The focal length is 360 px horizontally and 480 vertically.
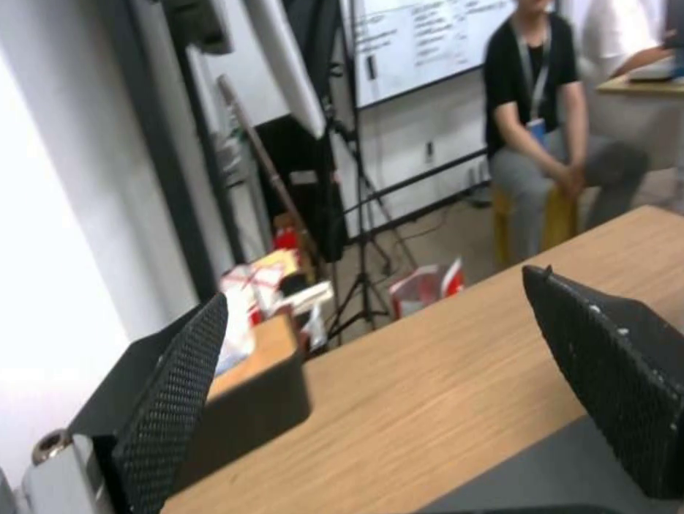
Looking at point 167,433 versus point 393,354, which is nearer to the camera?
point 167,433

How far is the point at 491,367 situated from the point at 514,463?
108 millimetres

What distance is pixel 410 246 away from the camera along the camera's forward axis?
233.4cm

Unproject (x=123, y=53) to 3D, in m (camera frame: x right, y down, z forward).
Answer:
(-0.312, -0.219, 0.507)

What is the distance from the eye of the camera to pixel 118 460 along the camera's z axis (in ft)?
0.21

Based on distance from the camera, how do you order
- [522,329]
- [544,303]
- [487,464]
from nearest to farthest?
[544,303]
[487,464]
[522,329]

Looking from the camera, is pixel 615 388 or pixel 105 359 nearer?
pixel 615 388

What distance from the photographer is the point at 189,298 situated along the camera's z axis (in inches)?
27.07

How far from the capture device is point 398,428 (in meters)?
0.42

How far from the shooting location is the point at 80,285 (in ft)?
1.38

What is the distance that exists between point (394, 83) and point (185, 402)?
2.31 metres

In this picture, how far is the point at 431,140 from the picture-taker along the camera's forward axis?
8.373 feet

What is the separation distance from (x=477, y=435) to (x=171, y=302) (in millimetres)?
504

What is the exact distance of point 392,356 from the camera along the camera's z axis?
1.675 ft

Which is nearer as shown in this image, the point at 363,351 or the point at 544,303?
the point at 544,303

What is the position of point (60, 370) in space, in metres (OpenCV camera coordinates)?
(-0.341, 0.103, 0.426)

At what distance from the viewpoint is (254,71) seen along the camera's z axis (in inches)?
88.20

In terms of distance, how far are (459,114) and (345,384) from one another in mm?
2391

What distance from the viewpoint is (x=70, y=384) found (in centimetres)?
43.5

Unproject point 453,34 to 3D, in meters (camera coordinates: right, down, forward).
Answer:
(0.693, -1.037, 2.213)

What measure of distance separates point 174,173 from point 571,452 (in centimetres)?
59.9

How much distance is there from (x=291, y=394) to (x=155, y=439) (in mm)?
378

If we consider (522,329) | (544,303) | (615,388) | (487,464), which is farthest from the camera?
(522,329)
